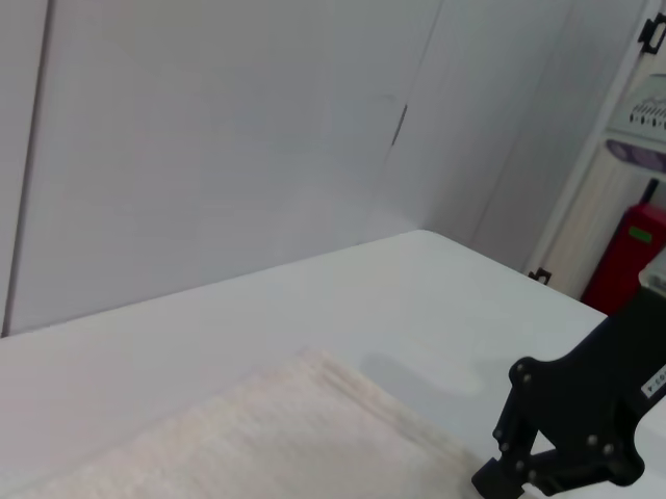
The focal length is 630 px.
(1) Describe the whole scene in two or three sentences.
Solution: A white tabletop with a rounded corner stands against pale grey panels, and a cream-coloured cloth-like sheet lies on it in the foreground. A black mechanical part reaches in from the lower right. Behind it, at the right edge, are a red object with a small green label and part of a pale device.
(2) Hey, which is nearer the camera, the spot at (356, 205) or the spot at (47, 359)?
Solution: spot at (47, 359)
(3) Is the distance from the camera to the spot at (392, 18) greater than the distance to the spot at (253, 417)?
Solution: Yep
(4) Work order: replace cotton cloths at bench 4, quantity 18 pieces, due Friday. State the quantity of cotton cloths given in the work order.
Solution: The work order lists 18 pieces.
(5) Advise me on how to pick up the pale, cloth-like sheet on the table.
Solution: Pinch it gently by an edge.
(6) Depth of the point at (624, 256) from the viewer? Report lengths in cm. Number only.
Solution: 218.1
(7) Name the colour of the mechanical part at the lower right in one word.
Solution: Black
